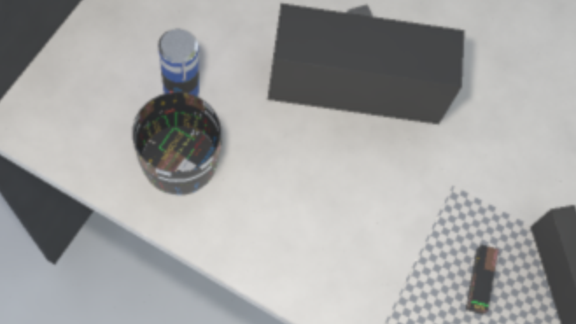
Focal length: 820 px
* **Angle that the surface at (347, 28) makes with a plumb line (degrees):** 90°
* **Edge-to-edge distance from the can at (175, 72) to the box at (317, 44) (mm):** 100 mm
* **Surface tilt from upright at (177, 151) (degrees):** 90°
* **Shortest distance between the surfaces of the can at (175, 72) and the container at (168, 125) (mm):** 25 mm
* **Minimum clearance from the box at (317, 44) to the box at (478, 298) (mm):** 196 mm
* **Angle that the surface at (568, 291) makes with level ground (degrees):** 89°
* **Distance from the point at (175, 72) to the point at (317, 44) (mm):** 195 mm
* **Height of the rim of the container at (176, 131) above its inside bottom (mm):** 95 mm
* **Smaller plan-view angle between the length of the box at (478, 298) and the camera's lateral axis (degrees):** 76°
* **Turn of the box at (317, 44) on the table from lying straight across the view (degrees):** 7°
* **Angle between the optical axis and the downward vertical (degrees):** 23°
